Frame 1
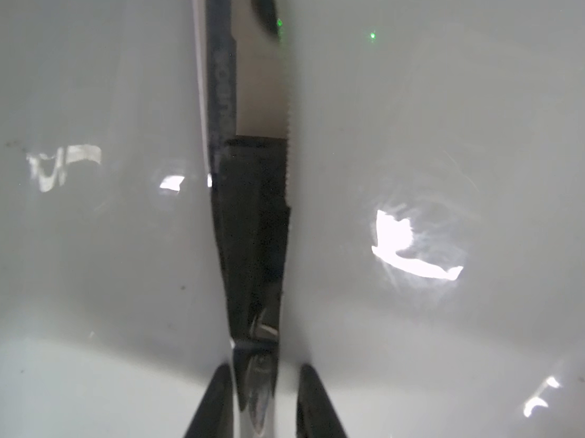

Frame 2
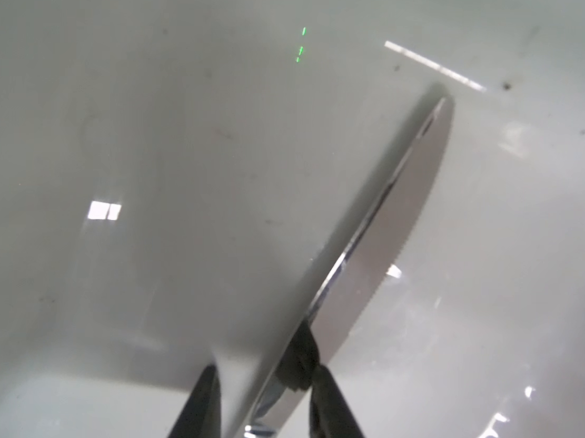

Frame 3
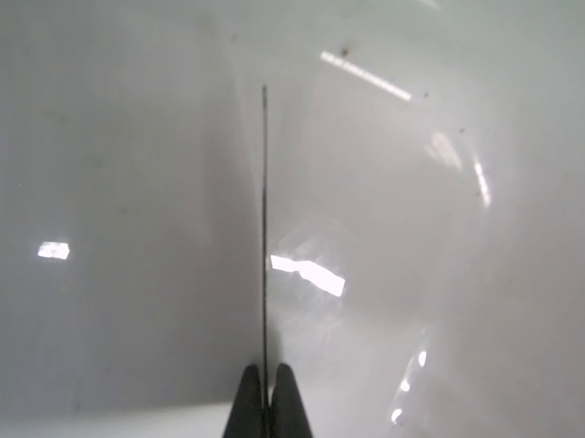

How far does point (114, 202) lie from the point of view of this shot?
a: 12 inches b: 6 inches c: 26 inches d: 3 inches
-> d
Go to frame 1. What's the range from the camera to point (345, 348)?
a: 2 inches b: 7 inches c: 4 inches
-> c
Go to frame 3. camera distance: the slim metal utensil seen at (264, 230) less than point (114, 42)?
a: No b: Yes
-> a
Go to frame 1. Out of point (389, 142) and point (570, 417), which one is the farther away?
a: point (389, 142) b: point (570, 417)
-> b
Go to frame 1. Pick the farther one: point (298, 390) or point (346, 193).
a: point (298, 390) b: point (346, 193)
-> a
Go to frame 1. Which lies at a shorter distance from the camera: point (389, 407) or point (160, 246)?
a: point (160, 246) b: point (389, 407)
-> a
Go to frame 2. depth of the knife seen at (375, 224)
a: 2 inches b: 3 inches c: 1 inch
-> b
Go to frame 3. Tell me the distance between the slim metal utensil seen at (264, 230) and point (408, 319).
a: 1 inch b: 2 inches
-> b
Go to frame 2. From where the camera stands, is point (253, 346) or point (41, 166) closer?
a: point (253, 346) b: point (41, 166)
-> b
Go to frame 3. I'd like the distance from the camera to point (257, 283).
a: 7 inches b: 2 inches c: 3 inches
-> c
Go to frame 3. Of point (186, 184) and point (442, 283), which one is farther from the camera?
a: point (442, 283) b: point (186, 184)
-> a
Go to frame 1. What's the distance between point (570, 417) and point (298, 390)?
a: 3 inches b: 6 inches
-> a
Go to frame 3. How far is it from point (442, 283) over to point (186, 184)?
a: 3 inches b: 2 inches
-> a
